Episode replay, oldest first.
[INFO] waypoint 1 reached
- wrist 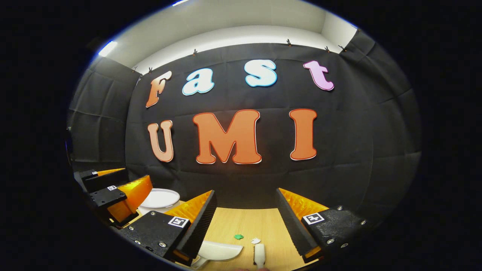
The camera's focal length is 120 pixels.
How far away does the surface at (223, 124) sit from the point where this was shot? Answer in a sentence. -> The surface at (223, 124) appears at a camera distance of 0.599 m.
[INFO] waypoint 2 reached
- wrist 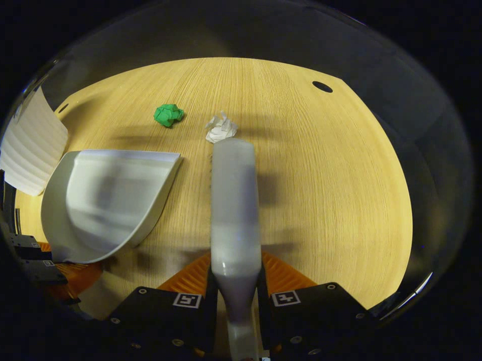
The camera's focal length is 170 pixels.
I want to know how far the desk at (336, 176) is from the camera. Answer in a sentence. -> The camera is separated from the desk at (336, 176) by 0.207 m.
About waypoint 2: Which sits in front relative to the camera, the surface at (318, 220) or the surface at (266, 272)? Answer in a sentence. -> Comparing how far the surface at (318, 220) and the surface at (266, 272) are from the camera, the nearer is the surface at (266, 272).
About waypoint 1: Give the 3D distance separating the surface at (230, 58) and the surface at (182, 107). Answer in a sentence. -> The surface at (230, 58) and the surface at (182, 107) sit about 0.447 m from each other.
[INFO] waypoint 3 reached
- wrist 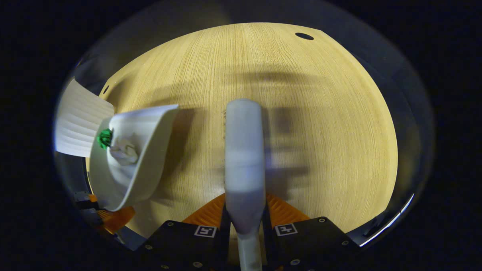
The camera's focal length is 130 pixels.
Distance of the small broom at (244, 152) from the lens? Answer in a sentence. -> The small broom at (244, 152) lies at roughly 0.109 m from the camera.
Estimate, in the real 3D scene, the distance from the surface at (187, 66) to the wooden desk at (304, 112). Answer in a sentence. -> The distance of the surface at (187, 66) from the wooden desk at (304, 112) is about 0.238 m.
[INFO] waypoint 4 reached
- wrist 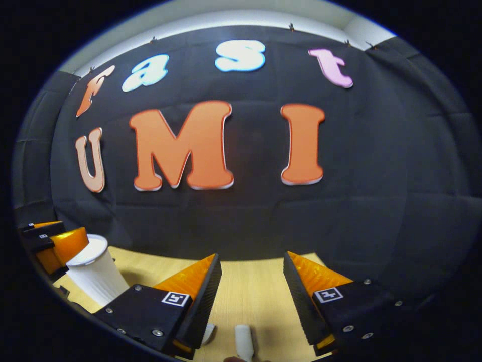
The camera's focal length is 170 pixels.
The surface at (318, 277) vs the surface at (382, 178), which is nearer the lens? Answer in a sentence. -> From the camera's viewpoint, the closer of the surface at (318, 277) and the surface at (382, 178) is the surface at (318, 277).
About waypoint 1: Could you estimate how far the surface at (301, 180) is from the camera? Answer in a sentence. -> The surface at (301, 180) lies at roughly 0.559 m from the camera.
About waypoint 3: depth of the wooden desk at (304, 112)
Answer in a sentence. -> The camera's distance to the wooden desk at (304, 112) comes out to 0.160 m.
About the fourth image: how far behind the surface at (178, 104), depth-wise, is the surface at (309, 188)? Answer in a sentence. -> Compared with the surface at (178, 104), the surface at (309, 188) is farther from the lens by 0.102 m.
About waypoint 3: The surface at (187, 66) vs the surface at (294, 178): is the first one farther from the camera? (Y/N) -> Y.
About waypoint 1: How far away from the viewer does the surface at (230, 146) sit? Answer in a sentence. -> The camera is separated from the surface at (230, 146) by 0.591 m.
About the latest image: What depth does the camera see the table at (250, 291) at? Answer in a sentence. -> The distance from the camera to the table at (250, 291) is 0.416 m.
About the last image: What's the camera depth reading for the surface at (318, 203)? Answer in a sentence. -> From where the picture was taken, the surface at (318, 203) is about 0.549 m away.
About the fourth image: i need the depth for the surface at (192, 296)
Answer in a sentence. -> By my estimate, the surface at (192, 296) is 0.067 m from the camera.
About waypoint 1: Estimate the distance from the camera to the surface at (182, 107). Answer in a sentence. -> From the lens, the surface at (182, 107) is about 0.624 m away.
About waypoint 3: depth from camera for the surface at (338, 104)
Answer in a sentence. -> The surface at (338, 104) is at a depth of 0.157 m.
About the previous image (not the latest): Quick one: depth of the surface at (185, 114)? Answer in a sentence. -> The surface at (185, 114) sits 0.180 m from the camera.
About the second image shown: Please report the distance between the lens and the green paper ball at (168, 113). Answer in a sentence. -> The green paper ball at (168, 113) is at a depth of 0.204 m.
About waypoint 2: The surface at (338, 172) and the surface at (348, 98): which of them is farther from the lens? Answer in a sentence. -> Of the pair the surface at (338, 172) and the surface at (348, 98), the one farther out is the surface at (348, 98).
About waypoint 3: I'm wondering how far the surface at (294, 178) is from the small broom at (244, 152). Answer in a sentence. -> The straight-line distance between the small broom at (244, 152) and the surface at (294, 178) is 0.087 m.
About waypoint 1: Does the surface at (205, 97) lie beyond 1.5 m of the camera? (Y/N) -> N.
